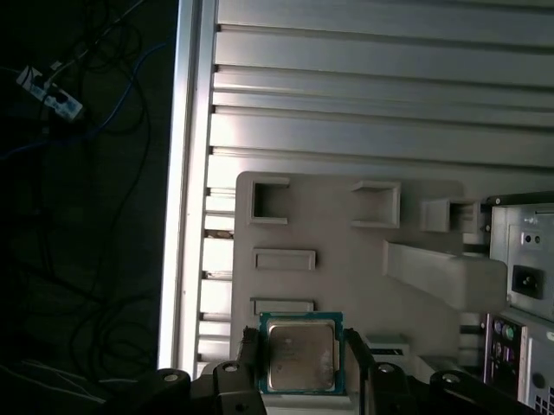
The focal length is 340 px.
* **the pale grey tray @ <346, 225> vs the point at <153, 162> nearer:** the pale grey tray @ <346, 225>
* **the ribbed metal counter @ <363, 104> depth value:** 33.0 centimetres
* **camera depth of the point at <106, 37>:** 114.9 centimetres
